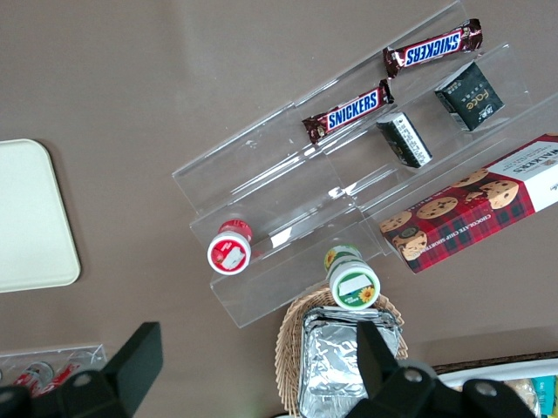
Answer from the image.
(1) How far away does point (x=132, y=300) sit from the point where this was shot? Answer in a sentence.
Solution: That's 61.9 centimetres.
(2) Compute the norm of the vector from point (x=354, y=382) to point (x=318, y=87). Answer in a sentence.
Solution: That's roughly 48.6 centimetres.
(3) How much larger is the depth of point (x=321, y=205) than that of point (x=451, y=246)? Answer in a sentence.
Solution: I'd say 20.0 centimetres.
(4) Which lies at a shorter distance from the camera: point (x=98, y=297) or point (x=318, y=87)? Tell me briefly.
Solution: point (x=318, y=87)
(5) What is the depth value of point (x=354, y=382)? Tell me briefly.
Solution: Approximately 58.2 centimetres.
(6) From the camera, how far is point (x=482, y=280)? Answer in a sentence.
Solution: I'd say 61.3 centimetres.
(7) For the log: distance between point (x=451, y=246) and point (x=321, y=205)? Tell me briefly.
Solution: approx 23.7 centimetres
